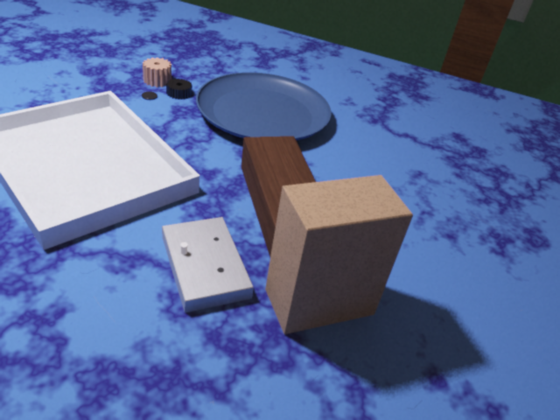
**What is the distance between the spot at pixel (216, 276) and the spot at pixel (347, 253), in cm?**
10.5cm.

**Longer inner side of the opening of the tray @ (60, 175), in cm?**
16.6cm.

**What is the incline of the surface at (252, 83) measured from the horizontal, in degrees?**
26°.

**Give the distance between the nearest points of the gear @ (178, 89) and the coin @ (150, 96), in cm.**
1.1cm.

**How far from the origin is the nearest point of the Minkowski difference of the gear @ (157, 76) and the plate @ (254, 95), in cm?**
4.8cm.

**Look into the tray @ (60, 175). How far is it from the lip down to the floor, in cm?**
1.5cm.

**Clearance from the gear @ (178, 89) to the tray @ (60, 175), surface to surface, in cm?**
6.7cm.

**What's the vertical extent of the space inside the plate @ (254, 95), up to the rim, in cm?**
1.3cm.

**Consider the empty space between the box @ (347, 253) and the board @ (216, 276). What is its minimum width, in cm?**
1.2cm.

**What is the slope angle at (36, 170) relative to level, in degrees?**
0°.

